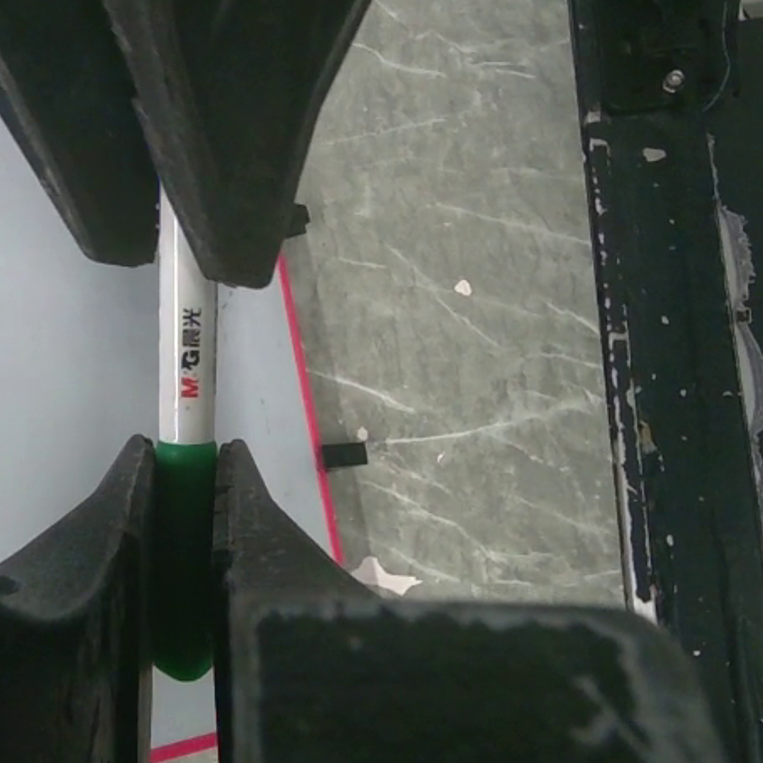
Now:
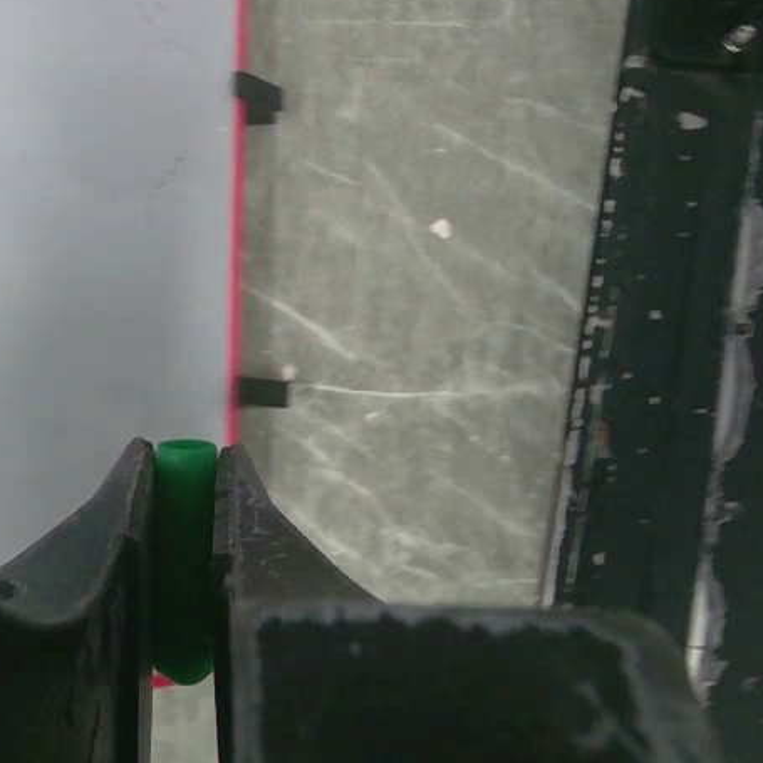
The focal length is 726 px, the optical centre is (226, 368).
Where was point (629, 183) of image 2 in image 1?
[613, 216]
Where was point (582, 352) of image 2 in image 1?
[609, 365]
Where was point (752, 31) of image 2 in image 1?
[681, 74]
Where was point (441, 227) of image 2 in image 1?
[463, 286]
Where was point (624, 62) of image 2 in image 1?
[584, 120]
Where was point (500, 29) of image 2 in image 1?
[473, 116]
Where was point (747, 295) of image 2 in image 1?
[739, 287]
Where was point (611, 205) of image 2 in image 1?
[602, 237]
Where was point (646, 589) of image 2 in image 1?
[720, 559]
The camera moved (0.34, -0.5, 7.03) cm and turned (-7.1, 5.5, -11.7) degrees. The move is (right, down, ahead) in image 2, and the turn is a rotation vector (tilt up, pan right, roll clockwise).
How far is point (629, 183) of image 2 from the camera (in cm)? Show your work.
Match in image 1: (613, 216)
Lens distortion: small
With the camera's turn undone = (613, 216) rotated by (7.1, -5.5, 11.7) degrees = (568, 204)
Parallax in x = 568 − 629 = -61 px
Pixels from centre = 568 − 226 = 342 px
Depth = (focal length × move right − pixels from centre × move ahead) ÷ parallax = (726 × 0.34 − 342 × 7.03) ÷ (-61) = (246.84 − 2404.26) ÷ (-61) = -2157.42 ÷ (-61) = 35.4 cm
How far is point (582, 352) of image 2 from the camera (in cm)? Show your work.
Match in image 1: (609, 365)
Lens distortion: small
With the camera's turn undone = (609, 365) rotated by (7.1, -5.5, 11.7) degrees = (527, 345)
Parallax in x = 527 − 582 = -55 px
Pixels from centre = 527 − 226 = 301 px
Depth = (focal length × move right − pixels from centre × move ahead) ÷ parallax = (726 × 0.34 − 301 × 7.03) ÷ (-55) = (246.84 − 2116.03) ÷ (-55) = -1869.19 ÷ (-55) = 34.0 cm
